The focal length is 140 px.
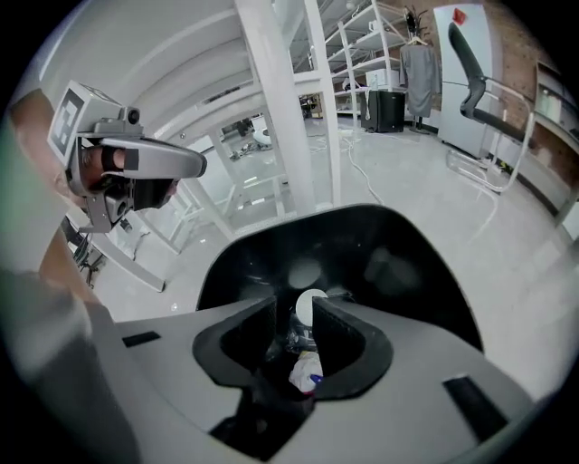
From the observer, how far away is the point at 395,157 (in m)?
0.76

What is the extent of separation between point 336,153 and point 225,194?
0.87 metres

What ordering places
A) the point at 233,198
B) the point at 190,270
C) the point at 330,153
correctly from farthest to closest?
1. the point at 233,198
2. the point at 190,270
3. the point at 330,153

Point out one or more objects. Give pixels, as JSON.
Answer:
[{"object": "bin", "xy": [407, 263]}, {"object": "crumpled white wrapper", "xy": [307, 372]}]

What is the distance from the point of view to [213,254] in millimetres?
528

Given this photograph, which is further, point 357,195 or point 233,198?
point 233,198

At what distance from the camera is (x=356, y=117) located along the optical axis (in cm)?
207.1

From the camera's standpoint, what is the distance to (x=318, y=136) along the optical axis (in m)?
1.50

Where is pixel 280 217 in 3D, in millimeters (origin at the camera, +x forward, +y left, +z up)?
(449, 41, 43)

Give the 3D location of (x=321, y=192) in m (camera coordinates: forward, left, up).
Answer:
(0.662, -0.147, 0.192)

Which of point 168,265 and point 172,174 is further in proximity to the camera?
point 168,265

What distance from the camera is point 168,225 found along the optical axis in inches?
34.26

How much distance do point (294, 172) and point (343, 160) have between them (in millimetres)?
787

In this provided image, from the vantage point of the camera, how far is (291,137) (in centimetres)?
18.9

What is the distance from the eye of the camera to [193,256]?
1.802ft

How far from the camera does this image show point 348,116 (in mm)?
2599

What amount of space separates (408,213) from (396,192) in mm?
142

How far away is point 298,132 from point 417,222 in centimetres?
50.4
